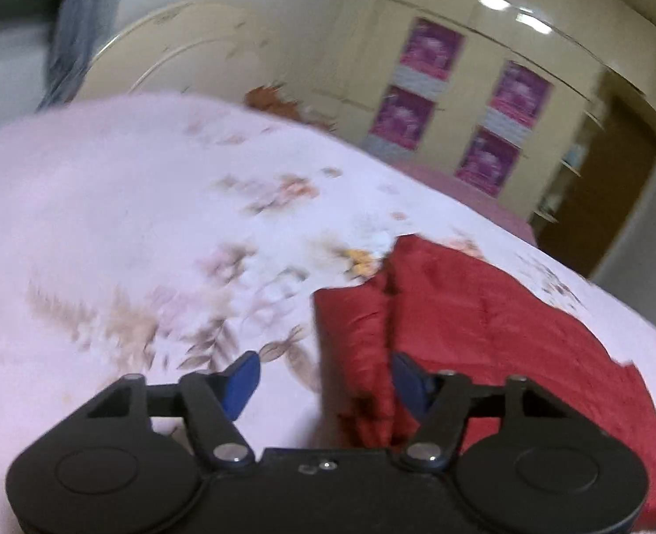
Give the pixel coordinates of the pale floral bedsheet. [130, 210]
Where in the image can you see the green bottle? No green bottle visible
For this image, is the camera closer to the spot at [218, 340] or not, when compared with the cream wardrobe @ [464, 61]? Yes
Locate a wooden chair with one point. No wooden chair in view
